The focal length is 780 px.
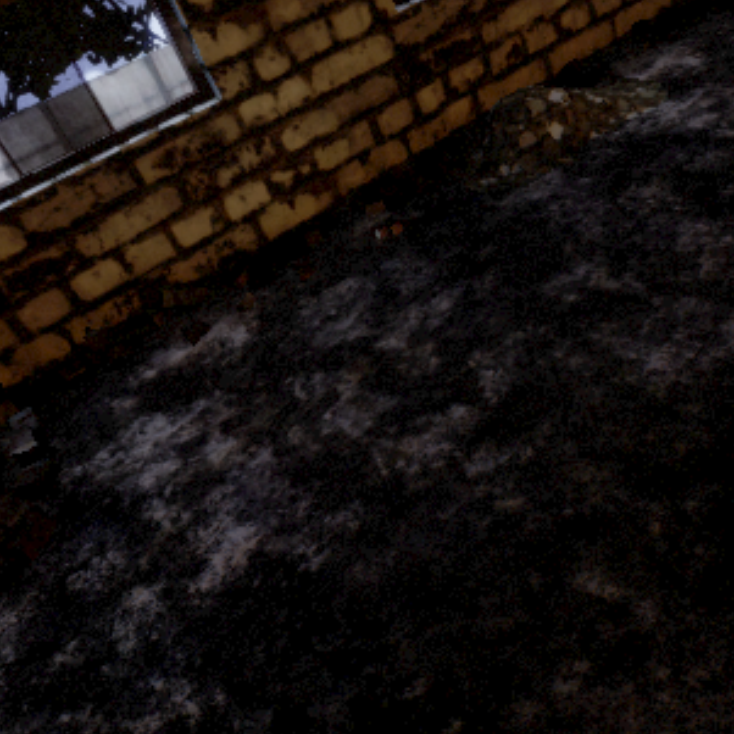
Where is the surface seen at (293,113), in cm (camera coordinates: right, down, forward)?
(-50, -189, 648)

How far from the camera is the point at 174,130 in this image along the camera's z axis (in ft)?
20.1

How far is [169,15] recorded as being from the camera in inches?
237

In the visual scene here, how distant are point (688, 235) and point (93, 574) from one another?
377cm

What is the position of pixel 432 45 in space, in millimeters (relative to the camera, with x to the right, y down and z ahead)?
(606, -2599, 6855)

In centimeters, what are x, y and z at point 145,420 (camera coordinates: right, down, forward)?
(-133, 37, 507)

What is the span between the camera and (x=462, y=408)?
3.99 meters

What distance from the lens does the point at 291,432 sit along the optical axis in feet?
14.4

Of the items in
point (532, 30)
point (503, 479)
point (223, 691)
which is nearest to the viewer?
point (223, 691)

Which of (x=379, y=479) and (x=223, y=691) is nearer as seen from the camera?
(x=223, y=691)

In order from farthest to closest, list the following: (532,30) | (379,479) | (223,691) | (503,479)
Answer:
(532,30), (379,479), (503,479), (223,691)

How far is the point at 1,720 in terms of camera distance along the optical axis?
3418mm

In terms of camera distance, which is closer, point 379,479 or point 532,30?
point 379,479

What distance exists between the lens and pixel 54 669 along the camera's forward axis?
3.55 metres

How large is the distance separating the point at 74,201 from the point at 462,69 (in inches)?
132

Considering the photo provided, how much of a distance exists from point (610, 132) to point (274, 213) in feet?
8.94

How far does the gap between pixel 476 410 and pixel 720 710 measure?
1.99 meters

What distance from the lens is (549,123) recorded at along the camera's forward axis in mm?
6182

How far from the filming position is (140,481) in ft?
14.9

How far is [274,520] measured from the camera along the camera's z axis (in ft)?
12.5

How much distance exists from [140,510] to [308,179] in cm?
337

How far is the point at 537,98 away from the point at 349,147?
1.57 meters
